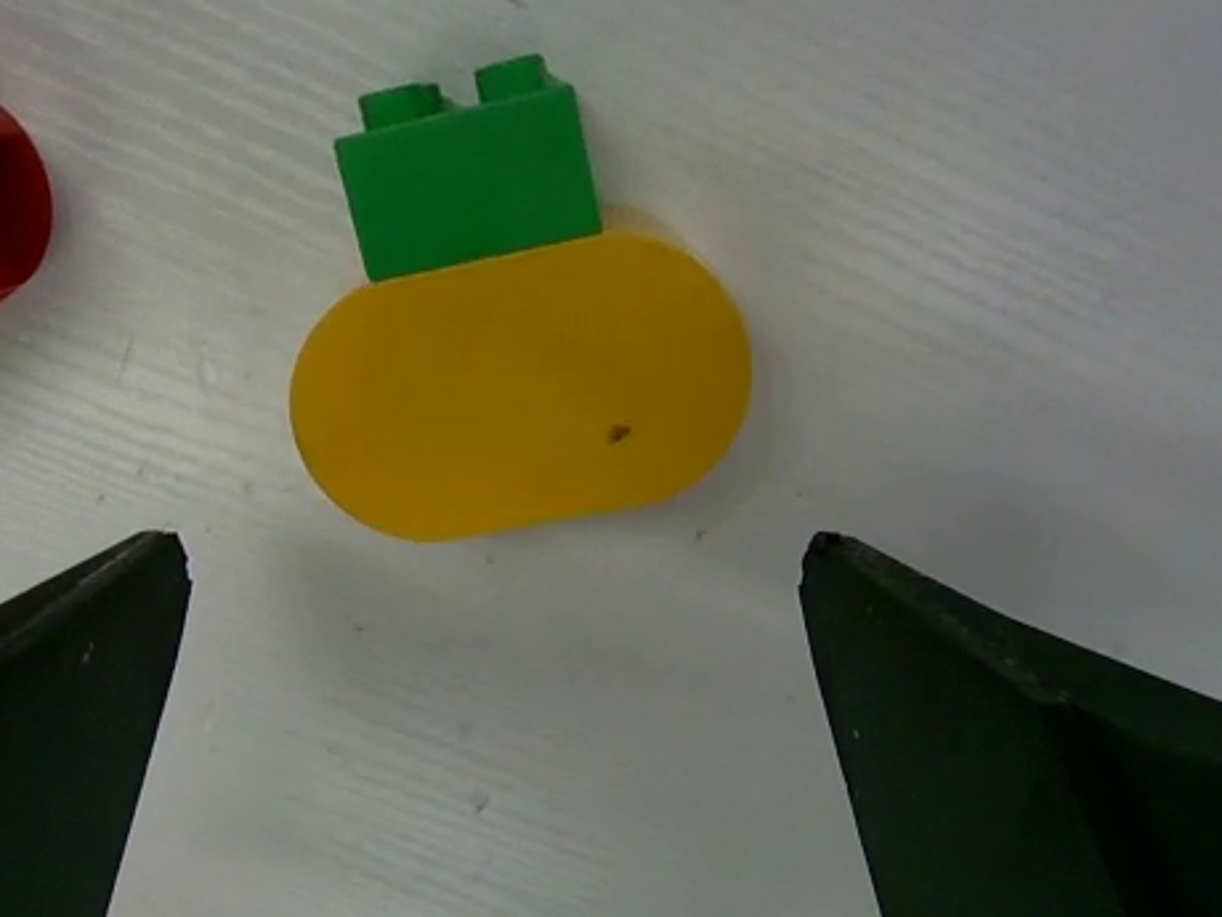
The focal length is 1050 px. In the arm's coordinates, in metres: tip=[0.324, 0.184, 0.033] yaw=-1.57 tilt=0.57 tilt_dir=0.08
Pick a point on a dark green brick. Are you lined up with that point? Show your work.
Dark green brick: pixel (452, 187)
Spot straight below the gripper: (488, 556)
Offset right in the image: about -0.003 m
Offset up in the image: about 0.051 m
Image right, in the arm's axes = (cos(yaw), sin(yaw)) = (cos(-1.57), sin(-1.57)) = (0.001, -1.000)
Image up, in the arm's axes = (-sin(yaw), cos(yaw)) = (1.000, 0.001)
Move = offset right * image right + offset up * image up = -0.003 * (0.001, -1.000) + 0.051 * (1.000, 0.001) = (0.051, 0.003) m
Target = tip + move = (0.324, 0.184) + (0.051, 0.003) = (0.375, 0.187) m
Length of the move = sqrt(0.051^2 + 0.003^2) = 0.051 m
Lined up (within 0.02 m)? 0.051 >= 0.02, so no
